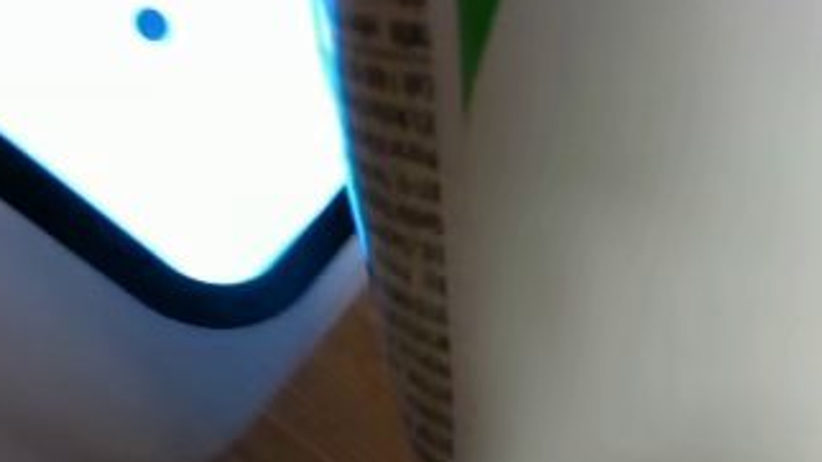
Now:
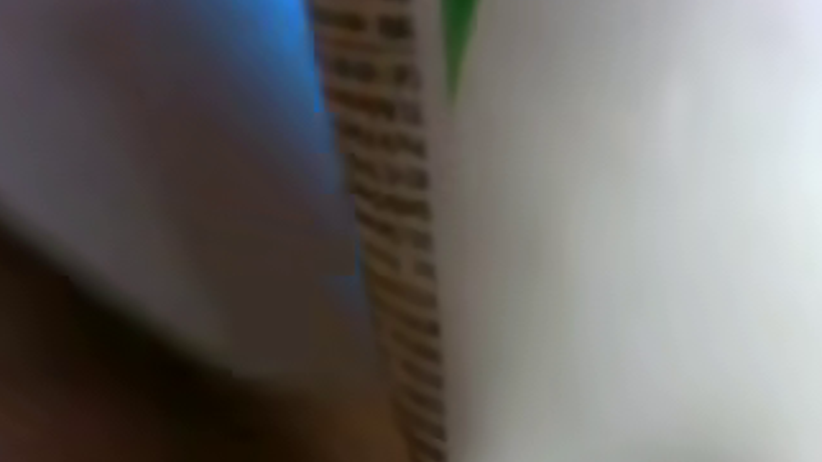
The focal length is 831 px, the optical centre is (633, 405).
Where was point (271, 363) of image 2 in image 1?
out of view
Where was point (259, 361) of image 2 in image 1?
out of view
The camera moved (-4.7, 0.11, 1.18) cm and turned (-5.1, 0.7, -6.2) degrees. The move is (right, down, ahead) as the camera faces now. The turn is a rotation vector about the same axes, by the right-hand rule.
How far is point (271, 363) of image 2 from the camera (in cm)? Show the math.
In image 1: out of view, so can't triangulate
Depth ≈ 14.5 cm
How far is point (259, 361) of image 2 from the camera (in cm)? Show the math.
In image 1: out of view, so can't triangulate
Depth ≈ 14.4 cm
